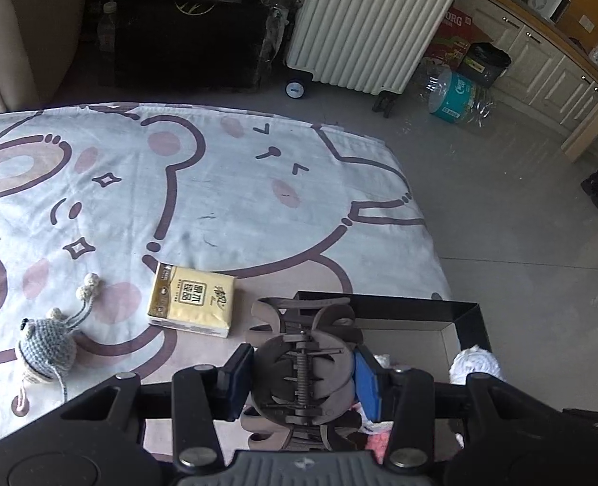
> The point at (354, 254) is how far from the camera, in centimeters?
about 41.3 cm
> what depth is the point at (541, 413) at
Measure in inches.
about 2.6 in
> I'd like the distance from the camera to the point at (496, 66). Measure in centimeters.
about 109.2 cm
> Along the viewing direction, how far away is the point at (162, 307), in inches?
about 11.2 in
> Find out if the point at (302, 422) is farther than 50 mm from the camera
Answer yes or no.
yes
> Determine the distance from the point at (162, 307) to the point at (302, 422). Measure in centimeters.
about 20.1 cm
